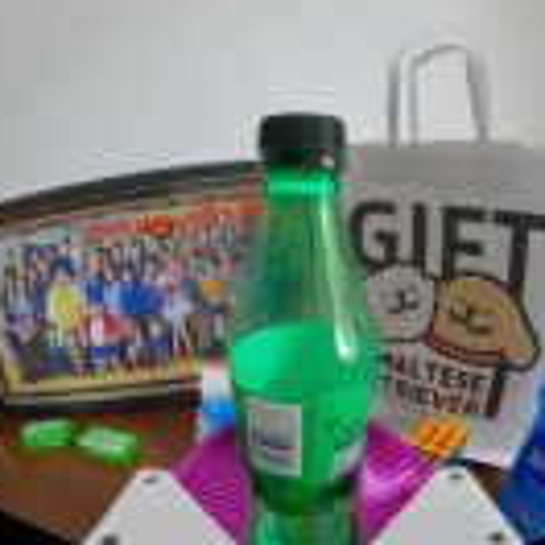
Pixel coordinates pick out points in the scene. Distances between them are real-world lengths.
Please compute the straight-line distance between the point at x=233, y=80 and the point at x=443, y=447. 60.5 cm
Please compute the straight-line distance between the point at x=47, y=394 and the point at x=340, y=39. 80.6 cm
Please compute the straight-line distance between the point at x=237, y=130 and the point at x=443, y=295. 41.6 cm
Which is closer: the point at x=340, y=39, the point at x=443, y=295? the point at x=443, y=295
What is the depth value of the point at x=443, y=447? 30.3 cm
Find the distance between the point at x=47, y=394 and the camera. 48.1 cm
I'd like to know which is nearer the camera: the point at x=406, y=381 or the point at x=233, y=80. the point at x=406, y=381
